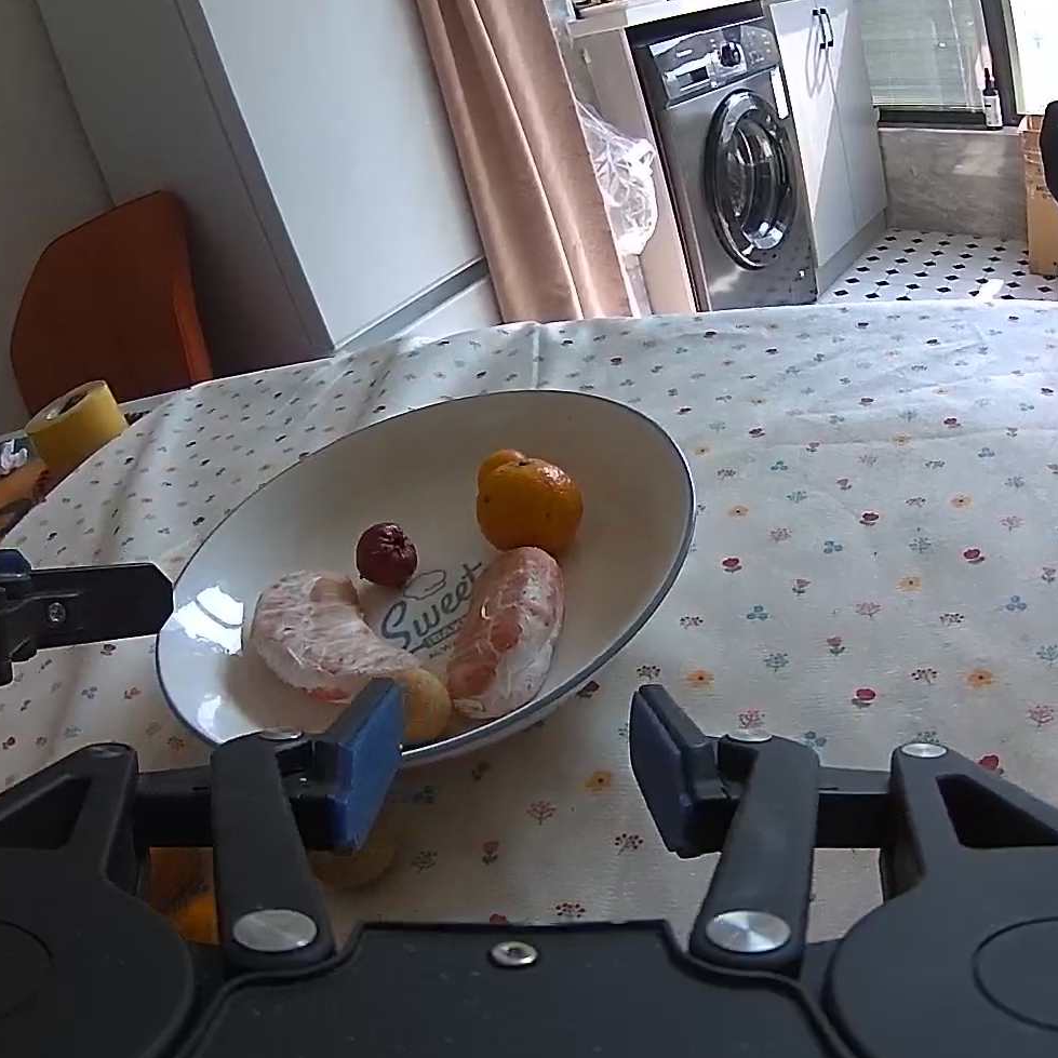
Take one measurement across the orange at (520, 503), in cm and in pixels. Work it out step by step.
Real size ≈ 4.0 cm
Edges: (477, 500), (581, 509)
Size in the image = √((581 − 477)² + (509 − 500)²) = 104 px
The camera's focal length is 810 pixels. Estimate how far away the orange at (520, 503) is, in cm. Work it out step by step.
Distance from the camera = focal length × real size / size in the image = 810 × 4.0 / 104 = 31.2 cm
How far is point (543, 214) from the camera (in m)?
1.229
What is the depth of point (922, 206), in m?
2.367
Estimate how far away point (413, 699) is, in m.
0.238
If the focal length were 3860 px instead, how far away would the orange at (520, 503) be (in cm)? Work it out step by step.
Distance from the camera = focal length × real size / size in the image = 3860 × 4.0 / 104 = 148.5 cm
